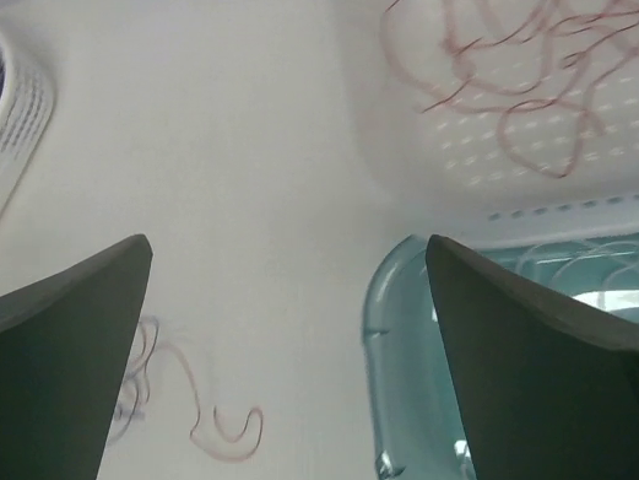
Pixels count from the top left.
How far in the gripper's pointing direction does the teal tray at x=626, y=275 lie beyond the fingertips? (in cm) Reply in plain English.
Approximately 9.9 centimeters.
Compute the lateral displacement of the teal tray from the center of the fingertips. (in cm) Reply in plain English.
Something like 25.5 centimeters to the right.
